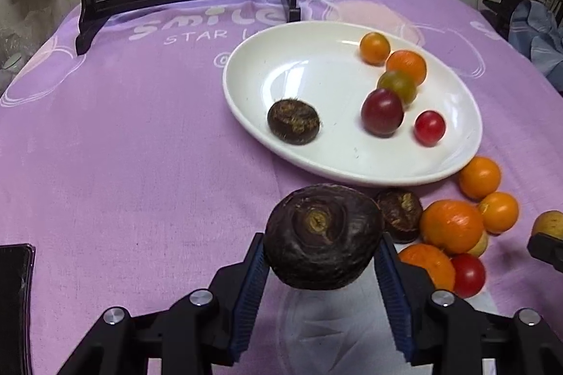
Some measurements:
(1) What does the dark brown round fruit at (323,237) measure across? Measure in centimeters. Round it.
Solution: 4 centimeters.
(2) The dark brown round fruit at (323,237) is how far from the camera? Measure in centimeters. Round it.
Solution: 11 centimeters.
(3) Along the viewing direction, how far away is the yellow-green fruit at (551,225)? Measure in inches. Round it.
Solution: 6 inches.
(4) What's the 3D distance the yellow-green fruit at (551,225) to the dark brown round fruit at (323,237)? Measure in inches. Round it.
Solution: 6 inches.
